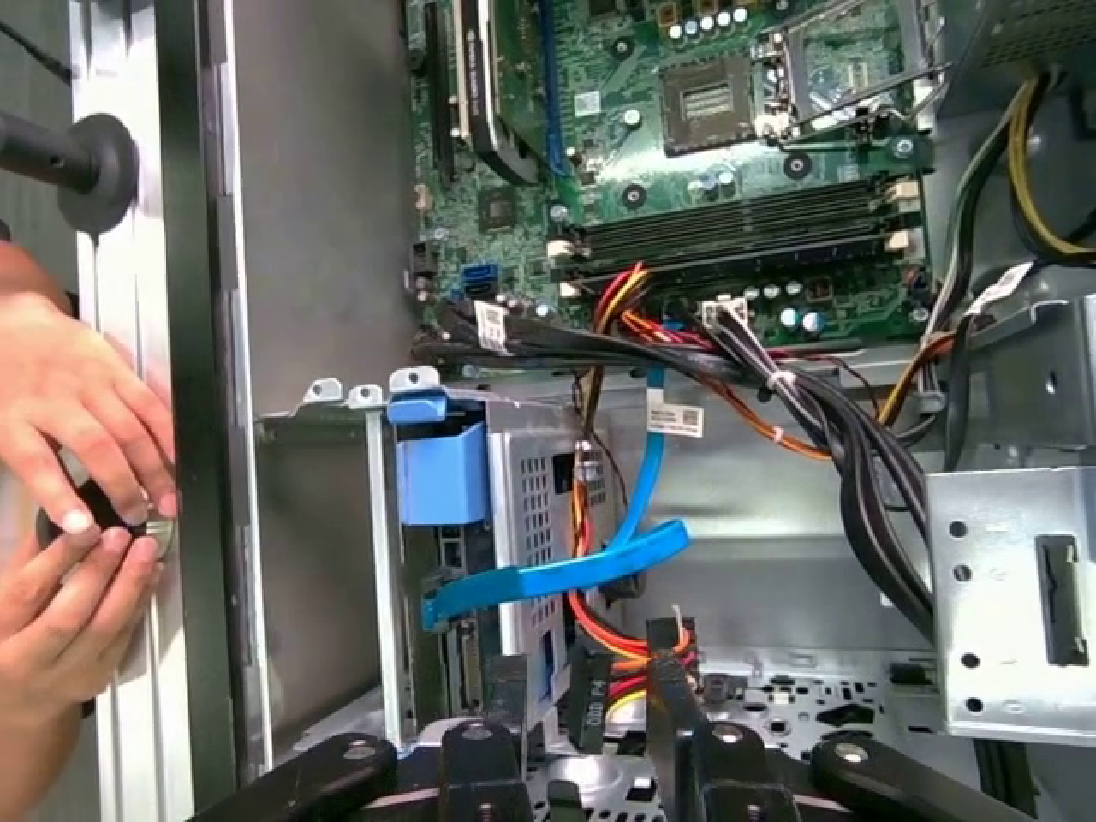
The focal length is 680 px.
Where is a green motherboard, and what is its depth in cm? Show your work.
Pixel: (706, 141)
Opposite edges: (416, 172), (923, 172)
Apparent size = 923 − 416 = 507 px
Physical size ≈ 24.6 cm
Distance from the camera = focal length × physical size / apparent size = 680 × 24.6 / 507 = 33.0 cm
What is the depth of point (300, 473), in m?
0.271
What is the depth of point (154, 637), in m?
0.457
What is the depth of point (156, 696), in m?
0.456
